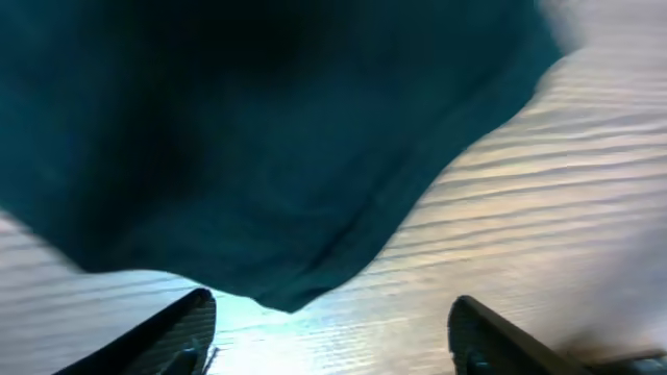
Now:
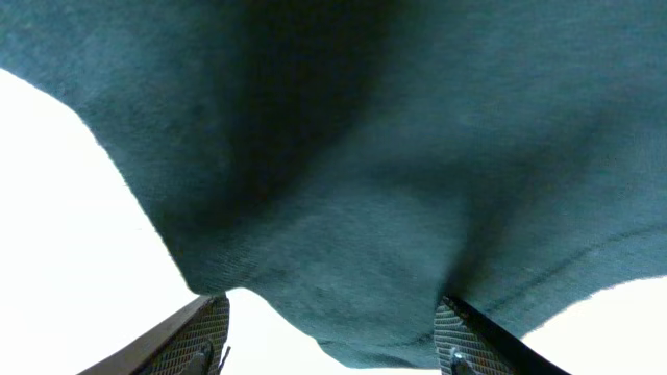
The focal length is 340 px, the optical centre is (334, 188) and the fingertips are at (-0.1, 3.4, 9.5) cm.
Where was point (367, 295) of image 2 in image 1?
[258, 246]
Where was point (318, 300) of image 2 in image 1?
[226, 262]
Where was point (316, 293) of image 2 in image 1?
[221, 257]
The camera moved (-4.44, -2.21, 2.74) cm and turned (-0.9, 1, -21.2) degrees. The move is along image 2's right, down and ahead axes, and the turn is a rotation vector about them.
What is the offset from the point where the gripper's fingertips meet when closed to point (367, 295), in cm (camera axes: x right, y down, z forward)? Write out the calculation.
In image 1: (258, 246)
Lens distortion: small
Corrected for the turn = (258, 246) rotated by (0.9, -1, 21.2) degrees = (237, 208)
Shift in x = 237 - 367 = -130 px
Pixels from centre = 237 - 334 = -97 px
Depth = (focal length * move right - pixels from centre * move ahead) / shift = (340 * (-4.44) - (-97) * 2.74) / (-130) = (-1509.6 - (-265.78)) / (-130) = -1243.82 / (-130) = 9.6 cm
Right of the camera = (x - centre x) * depth / focal length = (367 - 334) * 9.6 / 340 = 0.9 cm
Down from the camera = (y - centre y) * depth / focal length = (295 - 188) * 9.6 / 340 = 3.0 cm
Offset = (right, down, depth) - fingertips = (0.9, 3.0, 9.6) - (-0.1, 3.4, 9.5) = (1.0, -0.4, 0.1) cm
Is that point where the fingertips would close? yes
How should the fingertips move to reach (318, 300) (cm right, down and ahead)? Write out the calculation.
In image 1: (226, 262)
Lens distortion: small
Corrected for the turn = (226, 262) rotated by (0.9, -1, 21.2) degrees = (201, 212)
Shift in x = 201 - 318 = -117 px
Pixels from centre = 201 - 334 = -133 px
Depth = (focal length * move right - pixels from centre * move ahead) / shift = (340 * (-4.44) - (-133) * 2.74) / (-117) = (-1509.6 - (-364.42)) / (-117) = -1145.18 / (-117) = 9.8 cm
Right of the camera = (x - centre x) * depth / focal length = (318 - 334) * 9.8 / 340 = -0.5 cm
Down from the camera = (y - centre y) * depth / focal length = (300 - 188) * 9.8 / 340 = 3.2 cm
Offset = (right, down, depth) - fingertips = (-0.5, 3.2, 9.8) - (-0.1, 3.4, 9.5) = (-0.4, -0.2, 0.3) cm
Is that point where the fingertips would close? yes
